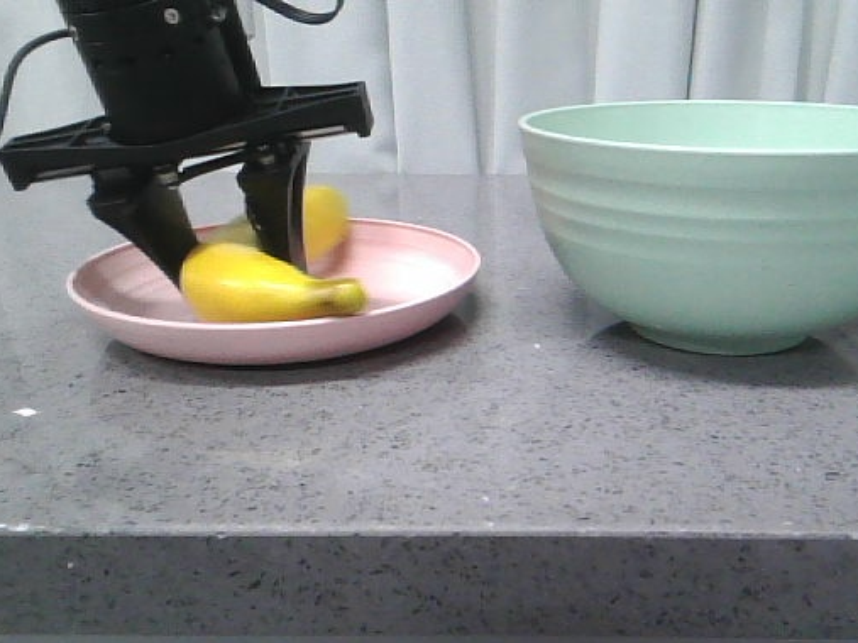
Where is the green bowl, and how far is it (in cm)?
(699, 227), 30.7 cm
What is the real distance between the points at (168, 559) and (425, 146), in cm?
64.6
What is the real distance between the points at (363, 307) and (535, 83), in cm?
54.3
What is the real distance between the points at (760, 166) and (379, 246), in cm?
26.8
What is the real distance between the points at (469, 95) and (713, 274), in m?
0.569
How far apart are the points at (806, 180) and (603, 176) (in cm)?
7.3
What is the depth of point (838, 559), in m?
0.252
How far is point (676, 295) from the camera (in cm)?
33.1
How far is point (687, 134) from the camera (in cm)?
47.1
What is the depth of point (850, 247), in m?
0.311
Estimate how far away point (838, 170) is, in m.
0.291
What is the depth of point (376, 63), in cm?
80.3
